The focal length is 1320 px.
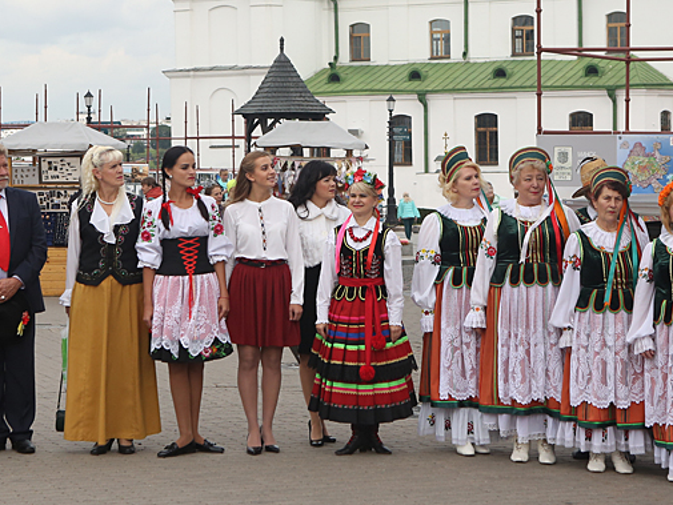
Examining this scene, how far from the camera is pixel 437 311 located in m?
8.20

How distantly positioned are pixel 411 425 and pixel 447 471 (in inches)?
68.8

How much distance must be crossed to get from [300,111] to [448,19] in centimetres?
2413

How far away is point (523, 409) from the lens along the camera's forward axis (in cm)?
790

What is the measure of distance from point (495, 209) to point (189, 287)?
191 centimetres

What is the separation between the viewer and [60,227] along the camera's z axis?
1845cm

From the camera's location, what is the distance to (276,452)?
8.23 meters

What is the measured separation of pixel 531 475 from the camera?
7583 mm

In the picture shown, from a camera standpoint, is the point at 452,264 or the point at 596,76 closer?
the point at 452,264

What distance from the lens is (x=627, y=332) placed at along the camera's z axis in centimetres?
746

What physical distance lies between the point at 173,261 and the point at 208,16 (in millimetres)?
48285

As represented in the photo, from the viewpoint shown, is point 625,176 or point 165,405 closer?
point 625,176

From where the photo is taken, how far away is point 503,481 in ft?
24.2

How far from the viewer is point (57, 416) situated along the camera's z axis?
28.1ft

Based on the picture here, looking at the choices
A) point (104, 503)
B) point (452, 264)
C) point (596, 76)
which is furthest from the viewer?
point (596, 76)

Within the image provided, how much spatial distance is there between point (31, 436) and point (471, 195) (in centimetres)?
317

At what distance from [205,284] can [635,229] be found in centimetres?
258

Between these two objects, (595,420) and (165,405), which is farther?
(165,405)

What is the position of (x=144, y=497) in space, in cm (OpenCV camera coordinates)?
(-100, 128, 699)

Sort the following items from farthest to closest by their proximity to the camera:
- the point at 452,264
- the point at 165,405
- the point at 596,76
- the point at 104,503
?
1. the point at 596,76
2. the point at 165,405
3. the point at 452,264
4. the point at 104,503

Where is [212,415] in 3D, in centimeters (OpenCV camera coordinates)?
(-90, 118, 973)

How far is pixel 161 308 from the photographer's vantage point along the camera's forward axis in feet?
26.0

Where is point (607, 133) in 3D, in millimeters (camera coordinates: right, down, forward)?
(4324, -1893, 20788)
